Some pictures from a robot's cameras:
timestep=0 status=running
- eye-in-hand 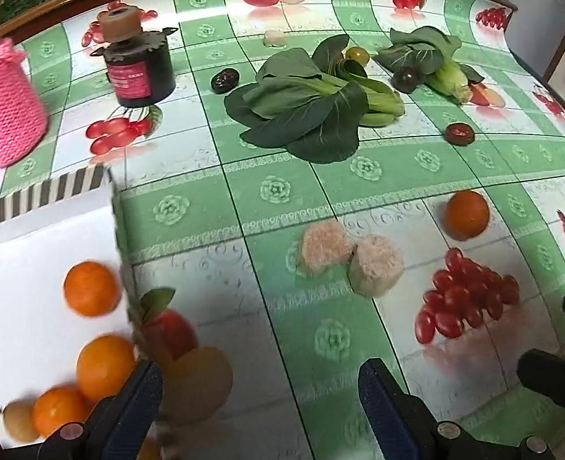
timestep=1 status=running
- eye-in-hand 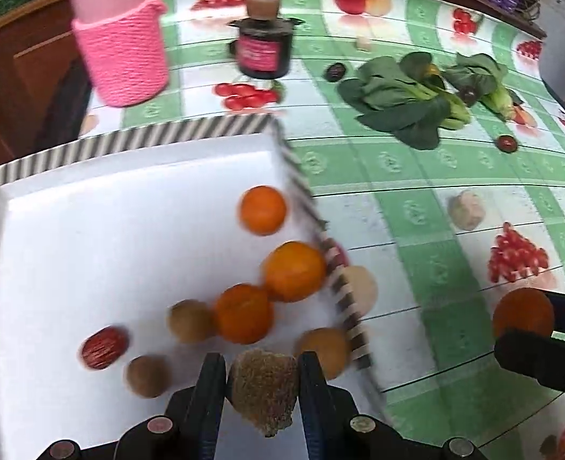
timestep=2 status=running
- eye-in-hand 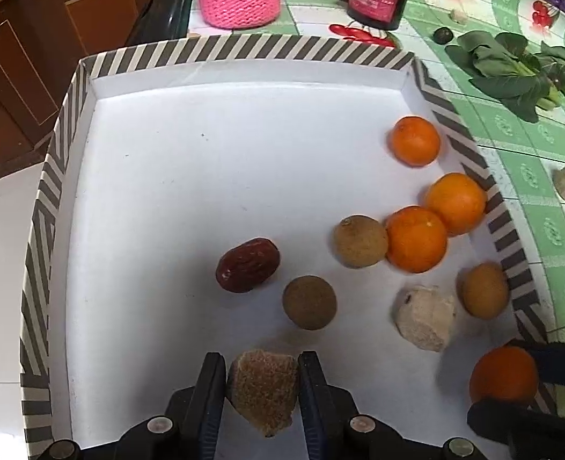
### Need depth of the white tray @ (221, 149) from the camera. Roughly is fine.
That's 18cm.

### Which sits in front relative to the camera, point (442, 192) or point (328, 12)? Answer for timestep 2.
Closer: point (442, 192)

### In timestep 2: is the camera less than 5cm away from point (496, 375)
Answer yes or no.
no

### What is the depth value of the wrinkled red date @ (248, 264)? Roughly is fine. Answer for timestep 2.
That's 13cm.

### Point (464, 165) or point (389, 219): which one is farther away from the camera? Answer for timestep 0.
The more distant is point (464, 165).

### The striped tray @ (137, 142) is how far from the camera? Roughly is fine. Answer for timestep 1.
Roughly 21cm from the viewpoint.

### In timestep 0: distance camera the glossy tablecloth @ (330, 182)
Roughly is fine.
Depth: 22cm.

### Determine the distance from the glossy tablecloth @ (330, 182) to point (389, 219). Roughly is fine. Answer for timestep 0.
approx 5cm

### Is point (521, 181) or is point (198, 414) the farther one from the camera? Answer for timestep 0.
It would be point (521, 181).

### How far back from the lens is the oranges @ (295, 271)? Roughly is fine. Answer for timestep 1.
Approximately 17cm.

